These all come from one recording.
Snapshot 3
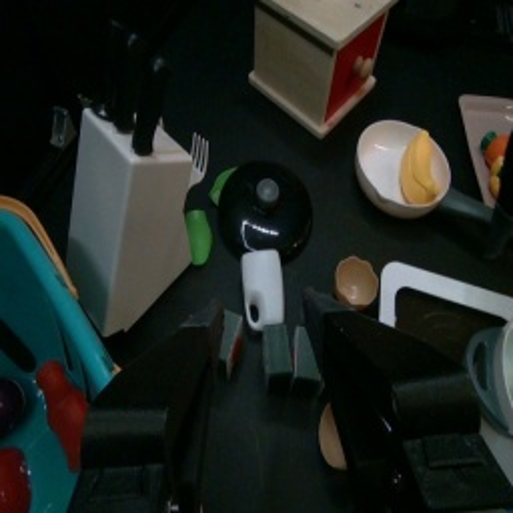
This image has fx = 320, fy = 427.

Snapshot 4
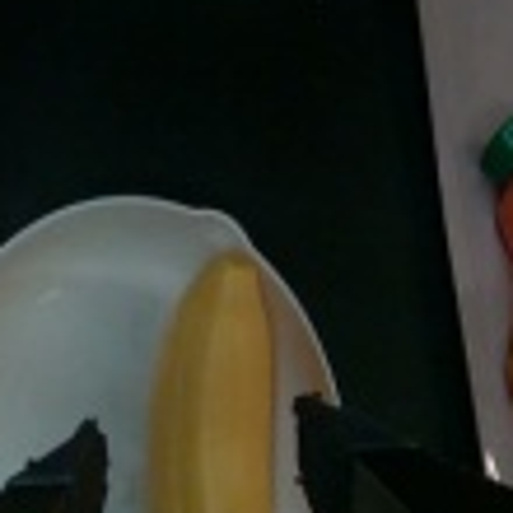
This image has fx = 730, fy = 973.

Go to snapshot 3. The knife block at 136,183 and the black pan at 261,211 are 15 cm apart.
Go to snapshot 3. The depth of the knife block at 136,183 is 24 cm.
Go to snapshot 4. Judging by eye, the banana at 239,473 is 20 cm from the camera.
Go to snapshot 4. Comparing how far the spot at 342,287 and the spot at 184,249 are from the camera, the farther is the spot at 342,287.
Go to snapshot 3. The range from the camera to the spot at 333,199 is 40 cm.
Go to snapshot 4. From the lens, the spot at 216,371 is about 20 cm away.
